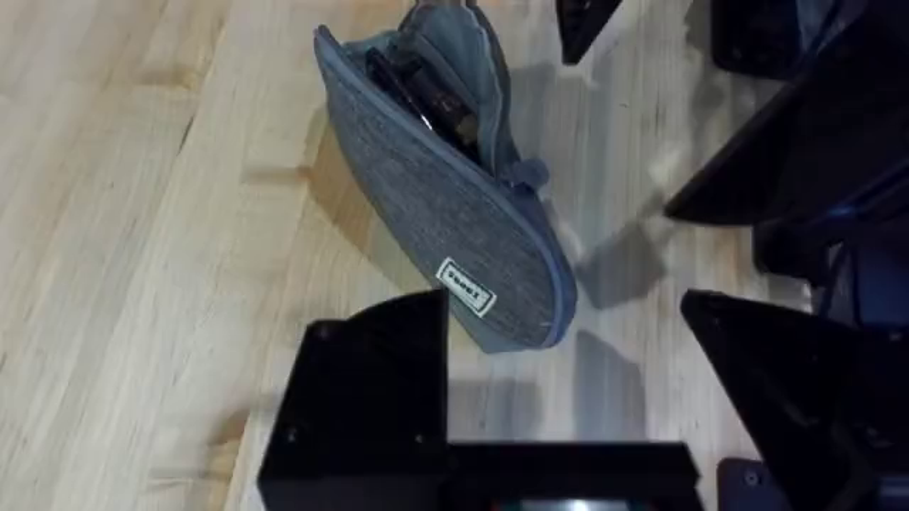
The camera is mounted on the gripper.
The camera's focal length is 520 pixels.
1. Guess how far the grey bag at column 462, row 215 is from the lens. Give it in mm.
The depth is 273 millimeters.
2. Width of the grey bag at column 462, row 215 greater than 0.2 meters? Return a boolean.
false
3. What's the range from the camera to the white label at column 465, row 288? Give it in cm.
Approximately 29.9 centimeters.
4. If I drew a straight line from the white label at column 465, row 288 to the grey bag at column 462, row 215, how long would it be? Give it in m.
I'd say 0.048 meters.
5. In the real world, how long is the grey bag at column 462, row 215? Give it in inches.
About 8.9 inches, I think.
